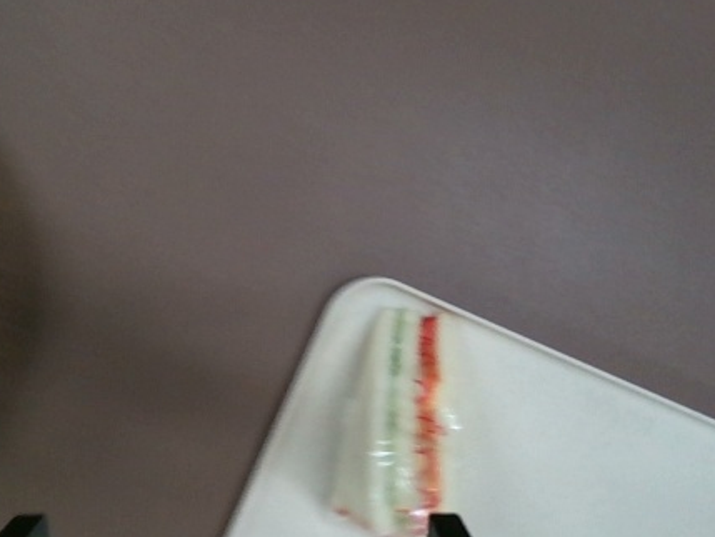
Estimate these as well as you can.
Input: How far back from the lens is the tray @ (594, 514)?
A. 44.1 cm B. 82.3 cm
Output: A. 44.1 cm
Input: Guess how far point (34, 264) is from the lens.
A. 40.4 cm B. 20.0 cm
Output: A. 40.4 cm
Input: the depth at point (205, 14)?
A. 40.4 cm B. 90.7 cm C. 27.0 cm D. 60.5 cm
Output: A. 40.4 cm
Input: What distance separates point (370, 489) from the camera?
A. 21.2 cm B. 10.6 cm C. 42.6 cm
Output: C. 42.6 cm
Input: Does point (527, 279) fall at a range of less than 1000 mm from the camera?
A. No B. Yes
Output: B. Yes
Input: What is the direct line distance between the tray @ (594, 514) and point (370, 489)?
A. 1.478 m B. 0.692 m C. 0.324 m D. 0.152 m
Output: D. 0.152 m
